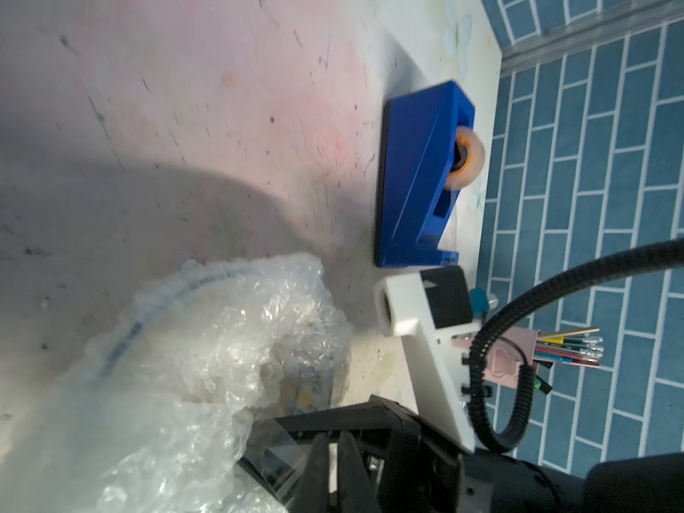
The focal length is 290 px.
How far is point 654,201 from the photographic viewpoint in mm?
482

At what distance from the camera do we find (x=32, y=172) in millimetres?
113

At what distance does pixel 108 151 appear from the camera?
0.428 feet

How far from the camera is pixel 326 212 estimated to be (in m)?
0.24

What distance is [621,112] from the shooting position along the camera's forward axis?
517 mm

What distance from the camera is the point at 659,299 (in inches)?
18.33

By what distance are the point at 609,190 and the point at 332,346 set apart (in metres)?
0.61

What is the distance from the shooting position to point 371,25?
0.27 meters

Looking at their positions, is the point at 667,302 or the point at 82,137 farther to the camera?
the point at 667,302

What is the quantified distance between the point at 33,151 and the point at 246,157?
0.10 metres

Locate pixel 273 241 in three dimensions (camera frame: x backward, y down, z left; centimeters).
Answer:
(-20.2, -0.9, 4.9)

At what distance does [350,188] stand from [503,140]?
52.9cm

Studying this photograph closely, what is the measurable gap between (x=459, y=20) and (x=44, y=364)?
0.53 m

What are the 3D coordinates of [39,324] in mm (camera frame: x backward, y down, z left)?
(-116, 26, 127)

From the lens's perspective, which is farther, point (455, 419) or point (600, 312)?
point (600, 312)

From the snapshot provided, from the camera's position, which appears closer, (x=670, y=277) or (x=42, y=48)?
(x=42, y=48)

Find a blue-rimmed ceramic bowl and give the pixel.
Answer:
(141, 324)

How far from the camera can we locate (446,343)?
0.15m
